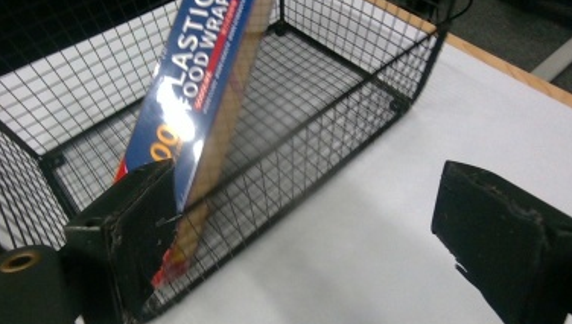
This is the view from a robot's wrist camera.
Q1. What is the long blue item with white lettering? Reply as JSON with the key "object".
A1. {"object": "box of plastic food wrap"}

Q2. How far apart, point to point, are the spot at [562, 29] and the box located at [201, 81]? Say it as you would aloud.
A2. One hundred sixty centimetres.

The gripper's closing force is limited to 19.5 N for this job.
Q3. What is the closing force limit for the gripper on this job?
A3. 19.5 N

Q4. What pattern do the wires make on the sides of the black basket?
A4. A criss-cross grid

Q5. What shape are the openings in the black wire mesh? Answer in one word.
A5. Square

